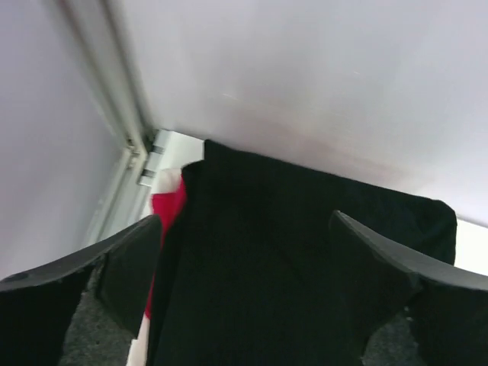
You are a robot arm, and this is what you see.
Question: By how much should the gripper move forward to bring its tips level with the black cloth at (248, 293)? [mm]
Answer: About 6 millimetres along the axis.

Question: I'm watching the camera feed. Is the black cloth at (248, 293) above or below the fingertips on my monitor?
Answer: In the frame, the black cloth at (248, 293) is below the fingertips.

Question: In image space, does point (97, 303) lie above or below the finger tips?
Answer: Point (97, 303) appears below the finger tips in the photo.

